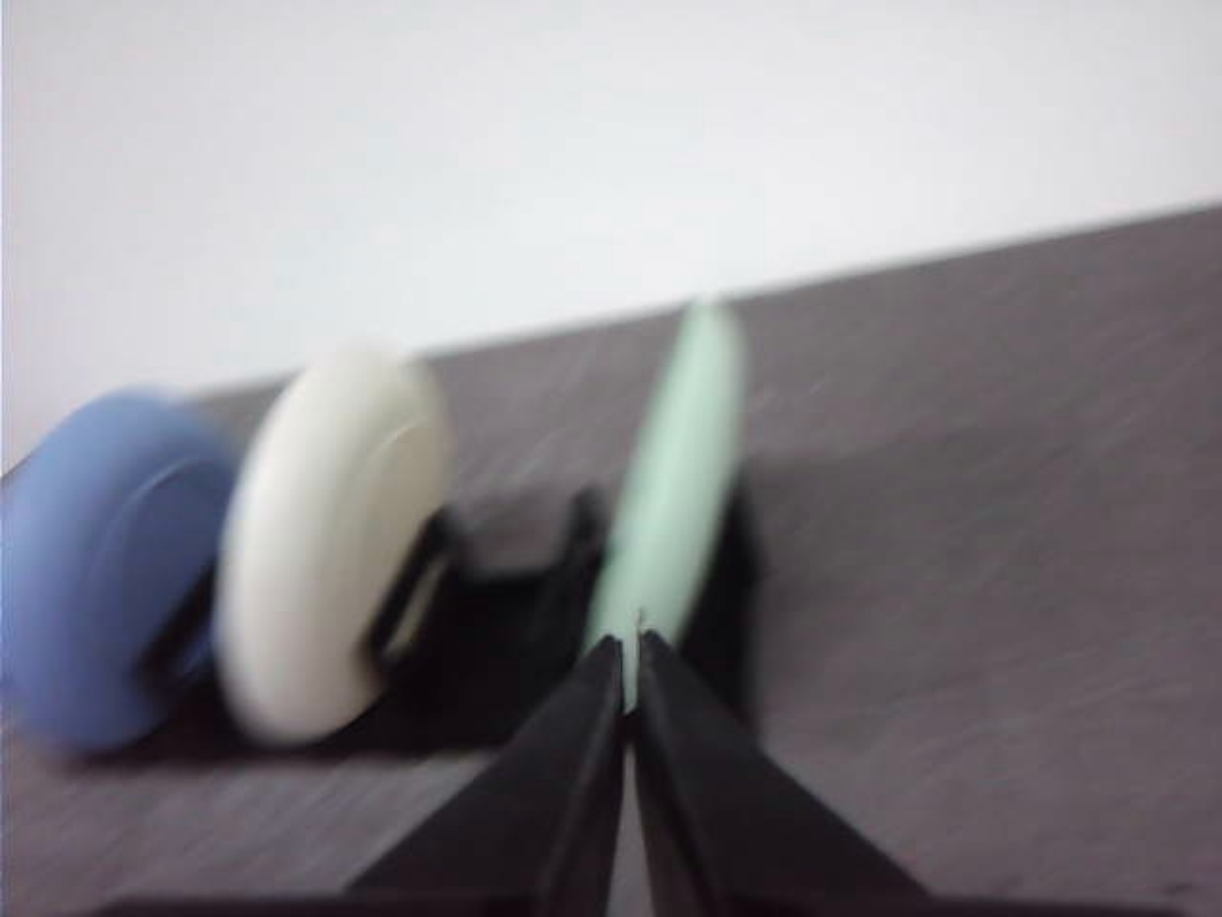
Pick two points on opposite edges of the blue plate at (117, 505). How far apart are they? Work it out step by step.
Real size: about 17.4 cm
Edge pixels: (46, 738), (148, 396)
Apparent size = sqrt((148 - 46)^2 + (738 - 396)^2) = 357 px
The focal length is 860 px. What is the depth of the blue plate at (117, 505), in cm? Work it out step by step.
Distance from the camera = focal length * real size / apparent size = 860 * 17.4 / 357 = 41.9 cm
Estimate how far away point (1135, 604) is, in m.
0.380
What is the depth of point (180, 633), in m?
0.478
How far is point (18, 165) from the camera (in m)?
0.820
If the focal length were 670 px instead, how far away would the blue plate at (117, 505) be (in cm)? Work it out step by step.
Distance from the camera = focal length * real size / apparent size = 670 * 17.4 / 357 = 32.7 cm
